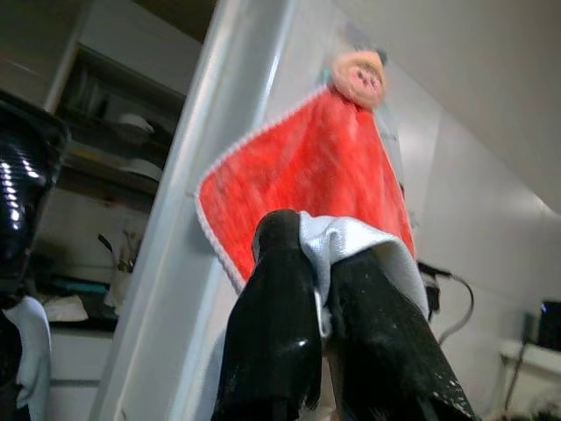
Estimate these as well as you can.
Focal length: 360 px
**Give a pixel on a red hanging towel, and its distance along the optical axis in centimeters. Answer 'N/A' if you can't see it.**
302,198, 47.8 centimeters

